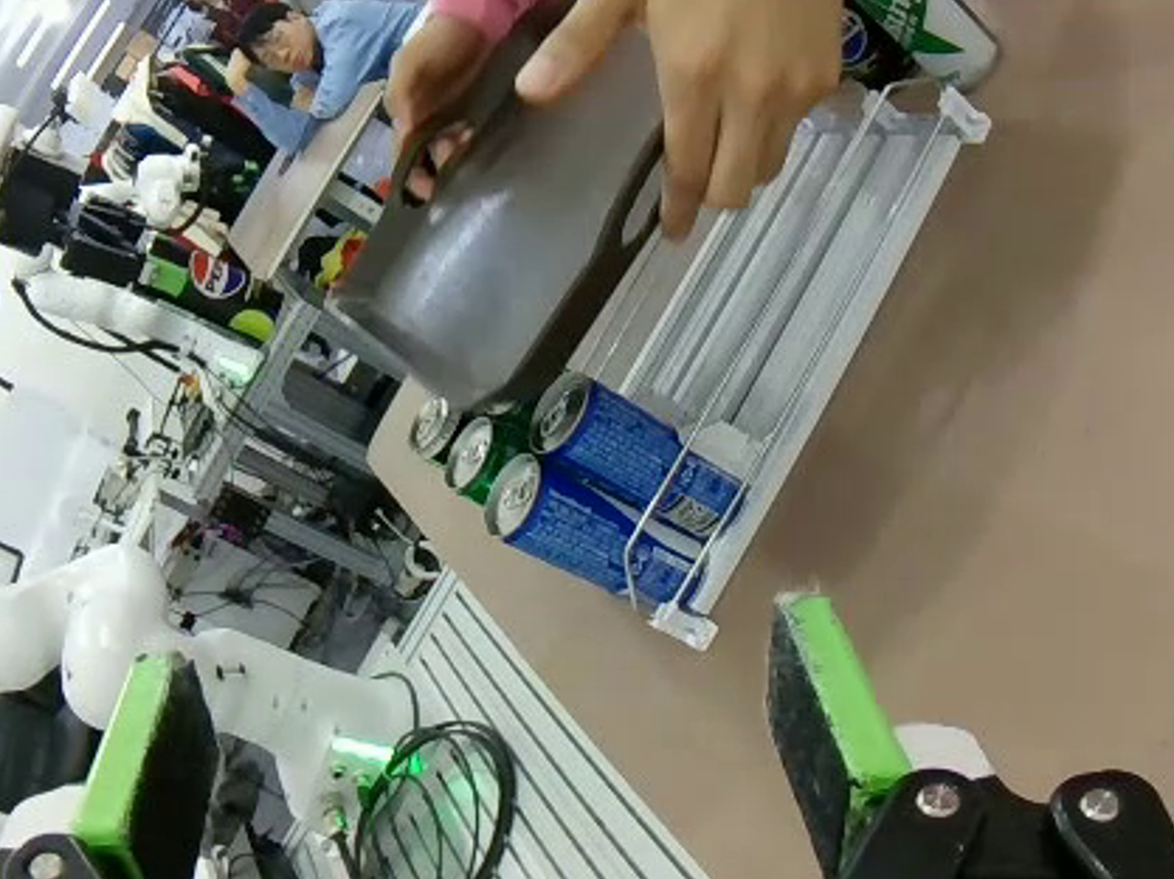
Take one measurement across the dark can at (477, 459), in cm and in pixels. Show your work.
Actual size ≈ 5.2 cm
Opposite edges: (456, 491), (502, 424)
Size in pixels = sqrt((502 - 456)^2 + (491 - 424)^2) = 81 px
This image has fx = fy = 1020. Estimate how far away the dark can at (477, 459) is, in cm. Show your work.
Distance = focal length * actual size / size in pixels = 1020 * 5.2 / 81 = 65.5 cm
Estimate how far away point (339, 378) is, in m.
3.289
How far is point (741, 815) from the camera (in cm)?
50.6
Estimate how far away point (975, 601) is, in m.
0.457
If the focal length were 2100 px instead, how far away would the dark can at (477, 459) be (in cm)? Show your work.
Distance = focal length * actual size / size in pixels = 2100 * 5.2 / 81 = 134.8 cm
